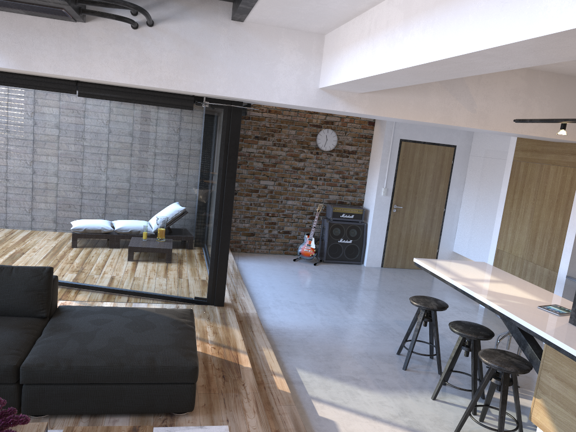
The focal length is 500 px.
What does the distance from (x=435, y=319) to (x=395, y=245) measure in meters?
3.77

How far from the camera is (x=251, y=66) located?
420 cm

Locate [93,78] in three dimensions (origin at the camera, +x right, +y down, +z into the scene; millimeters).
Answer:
(-1544, -1154, 3962)

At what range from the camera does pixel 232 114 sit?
15.5 feet

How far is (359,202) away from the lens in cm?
850

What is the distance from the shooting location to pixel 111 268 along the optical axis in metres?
5.14

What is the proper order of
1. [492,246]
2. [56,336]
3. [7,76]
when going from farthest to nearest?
1. [492,246]
2. [7,76]
3. [56,336]

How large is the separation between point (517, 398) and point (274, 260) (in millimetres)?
4853

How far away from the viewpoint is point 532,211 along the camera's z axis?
235 inches

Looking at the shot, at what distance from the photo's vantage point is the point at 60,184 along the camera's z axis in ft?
16.5

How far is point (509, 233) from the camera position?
250 inches

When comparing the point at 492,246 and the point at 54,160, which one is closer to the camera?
the point at 54,160

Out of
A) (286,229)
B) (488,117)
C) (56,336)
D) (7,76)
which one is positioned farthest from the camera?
(286,229)

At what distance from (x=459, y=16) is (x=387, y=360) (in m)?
3.36

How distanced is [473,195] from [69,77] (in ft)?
20.6

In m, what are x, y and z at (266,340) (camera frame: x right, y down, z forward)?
(-0.20, 1.09, 4.63)

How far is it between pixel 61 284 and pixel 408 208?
535 centimetres

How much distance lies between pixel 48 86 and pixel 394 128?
517 cm

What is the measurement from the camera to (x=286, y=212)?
27.1 ft

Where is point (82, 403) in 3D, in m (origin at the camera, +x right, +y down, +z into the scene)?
(-1.21, 1.06, 2.95)

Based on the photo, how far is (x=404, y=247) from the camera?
8321 millimetres

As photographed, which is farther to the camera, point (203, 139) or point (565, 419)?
point (203, 139)

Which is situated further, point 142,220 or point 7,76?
point 142,220
